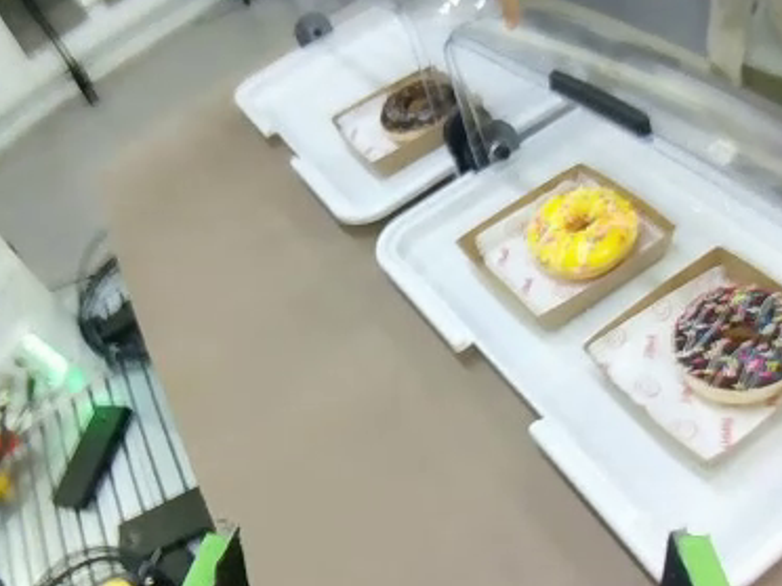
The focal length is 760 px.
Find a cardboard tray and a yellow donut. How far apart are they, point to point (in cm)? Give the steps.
Cardboard tray: pixel (593, 293), depth ≈ 58.8 cm
Yellow donut: pixel (583, 232), depth ≈ 60.9 cm
Gap across the image ≈ 5.1 cm
Depth gap = 60.9 - 58.8 = 2.1 cm
Distance = √(gap across the image² + depth gap²) = √(5.1² + 2.1²) = 5.5 cm
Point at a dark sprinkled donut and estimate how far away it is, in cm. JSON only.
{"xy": [415, 106], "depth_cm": 83.1}
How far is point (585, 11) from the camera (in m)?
2.558
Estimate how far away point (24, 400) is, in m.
0.961
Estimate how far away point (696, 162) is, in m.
0.402
